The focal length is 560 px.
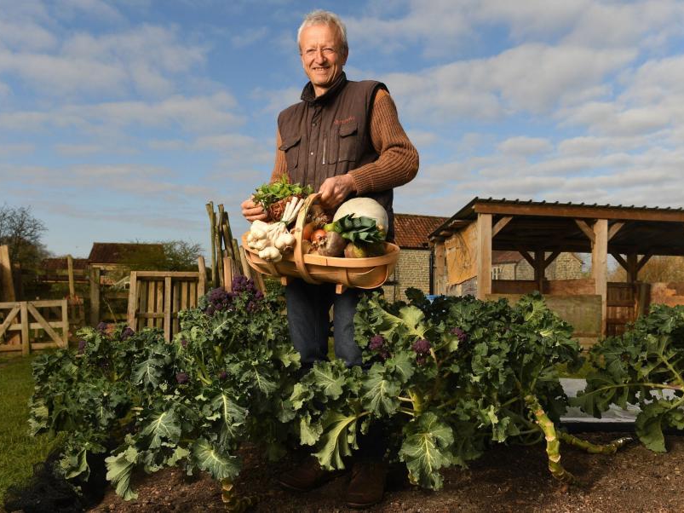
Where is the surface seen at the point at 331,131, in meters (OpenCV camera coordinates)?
(-0.05, -0.65, 2.90)

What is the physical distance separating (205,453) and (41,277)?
1534 centimetres

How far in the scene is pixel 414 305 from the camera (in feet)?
10.1

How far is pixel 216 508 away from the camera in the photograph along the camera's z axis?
272 cm

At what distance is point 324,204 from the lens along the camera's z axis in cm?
259

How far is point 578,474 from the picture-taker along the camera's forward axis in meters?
3.04

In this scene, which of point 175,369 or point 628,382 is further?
point 628,382

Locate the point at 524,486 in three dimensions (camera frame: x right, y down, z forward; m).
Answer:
(0.93, 1.17, 2.85)

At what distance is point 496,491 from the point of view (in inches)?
109

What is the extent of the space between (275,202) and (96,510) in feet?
6.01

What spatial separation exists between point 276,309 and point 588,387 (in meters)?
2.08

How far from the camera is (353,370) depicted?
260 centimetres

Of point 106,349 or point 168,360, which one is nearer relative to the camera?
point 168,360

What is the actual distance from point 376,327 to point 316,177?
0.86 m

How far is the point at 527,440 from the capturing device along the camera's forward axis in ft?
10.9

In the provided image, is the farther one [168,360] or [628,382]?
[628,382]

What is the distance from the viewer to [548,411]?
3.15m

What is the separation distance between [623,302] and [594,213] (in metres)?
2.76

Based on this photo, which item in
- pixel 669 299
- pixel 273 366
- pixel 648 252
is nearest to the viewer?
pixel 273 366

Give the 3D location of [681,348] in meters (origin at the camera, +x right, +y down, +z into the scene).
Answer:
(2.00, 0.54, 3.32)

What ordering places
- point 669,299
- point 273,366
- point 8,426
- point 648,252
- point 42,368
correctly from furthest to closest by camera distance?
point 648,252 > point 669,299 > point 8,426 > point 42,368 > point 273,366

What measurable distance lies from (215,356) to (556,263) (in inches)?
1335

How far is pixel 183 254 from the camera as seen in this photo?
48.0 feet
